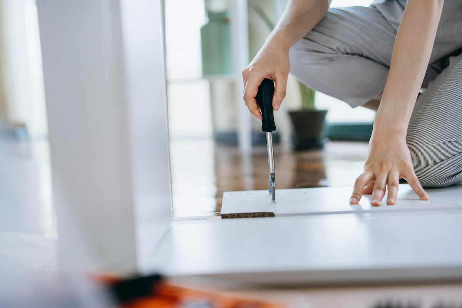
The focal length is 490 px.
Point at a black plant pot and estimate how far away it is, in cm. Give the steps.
Location: (308, 129)
Endpoints: (308, 149), (309, 110)
Apparent span = sqrt((309 - 308)^2 + (149 - 110)^2) = 39 px
Actual span ≈ 17.9 cm
Depth = focal length * actual span / apparent span = 490 * 17.9 / 39 = 224.9 cm
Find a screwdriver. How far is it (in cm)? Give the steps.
Location: (268, 127)
Endpoints: (265, 78), (273, 200)
Apparent span = sqrt((273 - 265)^2 + (200 - 78)^2) = 122 px
Actual span ≈ 21.6 cm
Depth = focal length * actual span / apparent span = 490 * 21.6 / 122 = 86.8 cm
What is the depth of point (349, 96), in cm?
127.6
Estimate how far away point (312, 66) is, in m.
1.23
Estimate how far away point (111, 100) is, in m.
0.65
